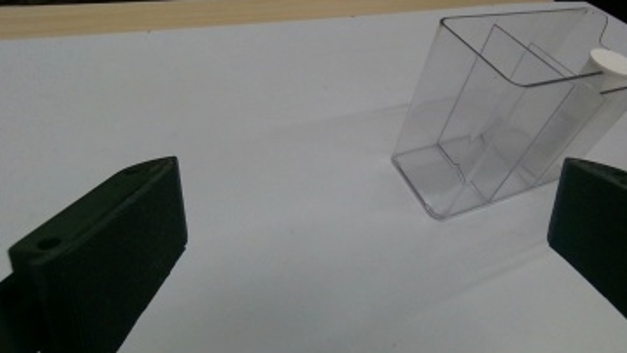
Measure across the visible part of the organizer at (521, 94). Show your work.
Real size ≈ 16.2 cm
Edges: (400, 171), (607, 21)
Size in the image = sqrt((607 - 400)^2 + (171 - 21)^2) = 256 px
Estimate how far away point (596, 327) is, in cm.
20.3
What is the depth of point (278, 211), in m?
0.220
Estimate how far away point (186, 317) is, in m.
0.172
